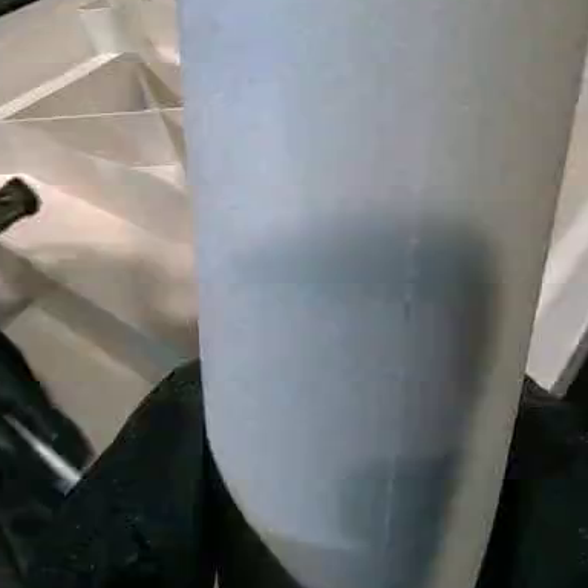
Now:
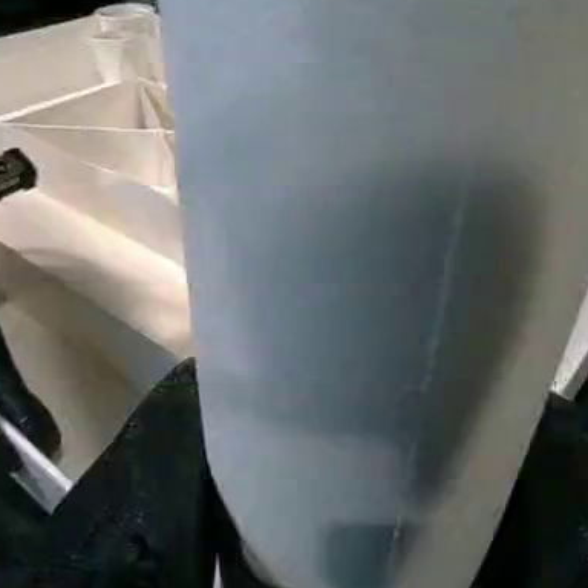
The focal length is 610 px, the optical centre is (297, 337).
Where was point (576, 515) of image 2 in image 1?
on the gripper
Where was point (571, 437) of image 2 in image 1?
on the gripper
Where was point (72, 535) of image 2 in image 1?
on the gripper
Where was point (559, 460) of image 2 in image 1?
on the gripper
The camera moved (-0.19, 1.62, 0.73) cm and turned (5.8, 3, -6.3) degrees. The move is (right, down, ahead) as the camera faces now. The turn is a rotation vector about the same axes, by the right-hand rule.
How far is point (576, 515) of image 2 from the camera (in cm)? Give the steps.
Same point in image 1: it moves with the camera, so can't triangulate
Depth ≈ 6.4 cm
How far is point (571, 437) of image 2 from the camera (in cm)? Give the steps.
Same point in image 1: it moves with the camera, so can't triangulate
Depth ≈ 7.4 cm
